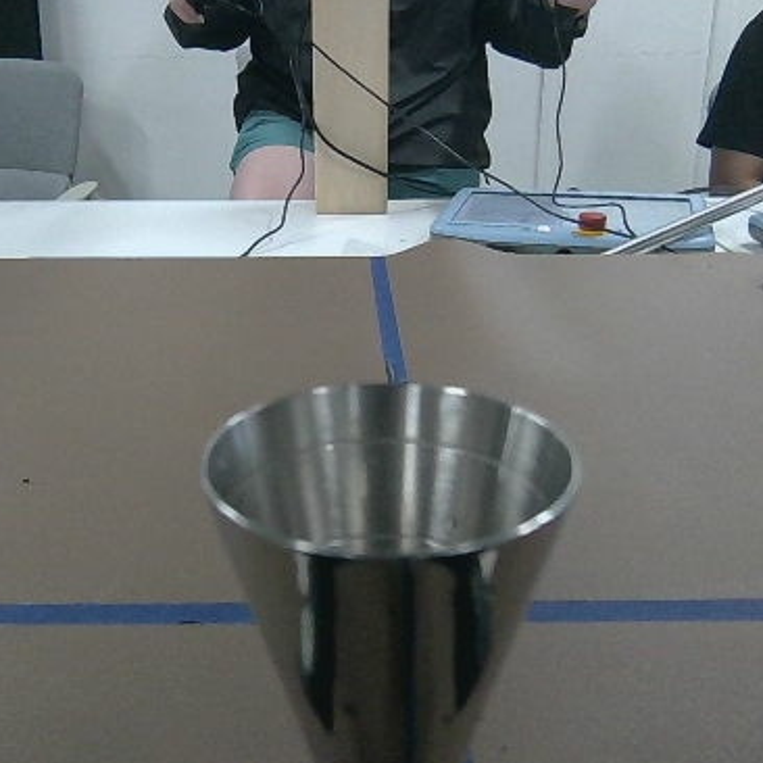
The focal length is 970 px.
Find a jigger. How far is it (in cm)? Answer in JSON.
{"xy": [392, 574], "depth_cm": 10.4}
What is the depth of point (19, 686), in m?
0.26
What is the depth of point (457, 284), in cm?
60.0
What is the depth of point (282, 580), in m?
0.11
